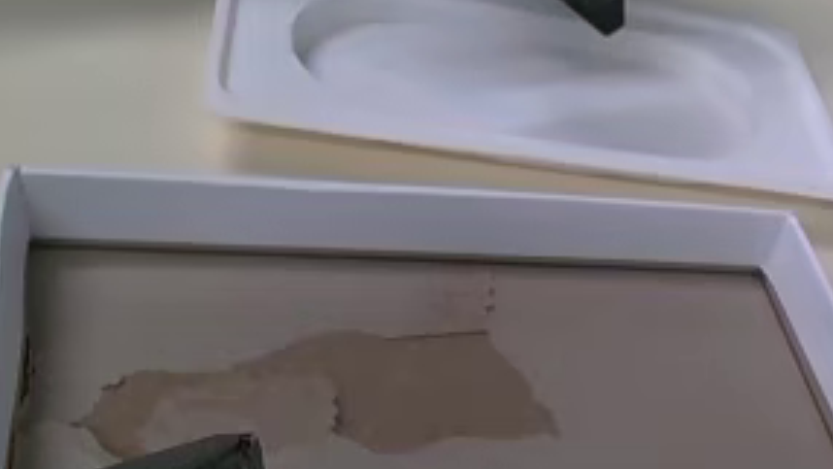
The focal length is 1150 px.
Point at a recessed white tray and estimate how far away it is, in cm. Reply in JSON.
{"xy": [342, 39], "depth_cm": 31.0}
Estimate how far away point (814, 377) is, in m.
0.260
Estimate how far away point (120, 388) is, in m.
0.221
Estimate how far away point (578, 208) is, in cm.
26.3
